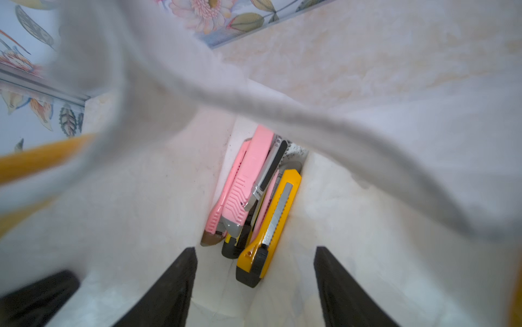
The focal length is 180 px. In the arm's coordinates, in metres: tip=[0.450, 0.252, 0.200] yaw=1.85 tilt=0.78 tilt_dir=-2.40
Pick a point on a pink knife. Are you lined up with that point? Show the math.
Pink knife: pixel (242, 184)
Where the gripper would land if lowered straight down: (307, 223)
Error right in the image ~ -0.077 m
Error up in the image ~ 0.048 m
Image right, in the arm's axes = (cos(yaw), sin(yaw)) = (cos(1.85), sin(1.85)) = (-0.276, 0.961)
Image up, in the arm's axes = (-sin(yaw), cos(yaw)) = (-0.961, -0.276)
Move = error right * image right + error up * image up = -0.077 * (-0.276, 0.961) + 0.048 * (-0.961, -0.276) = (-0.025, -0.087) m
Goal = tip + move = (0.450, 0.252) + (-0.025, -0.087) = (0.425, 0.165) m
Length of the move = sqrt((-0.025)**2 + (-0.087)**2) = 0.091 m
Lined up (within 0.02 m)? 0.091 >= 0.02, so no
